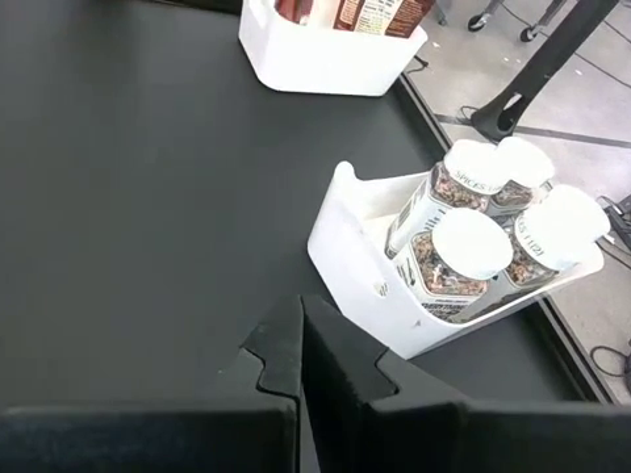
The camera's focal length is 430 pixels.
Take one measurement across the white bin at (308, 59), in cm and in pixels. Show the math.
True size ≈ 20.2 cm
Edges: (239, 39), (404, 68)
Size in pixels = √((404 − 239)² + (68 − 39)²) = 168 px
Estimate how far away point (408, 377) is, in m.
0.07
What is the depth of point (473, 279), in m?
0.25
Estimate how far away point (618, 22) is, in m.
3.82
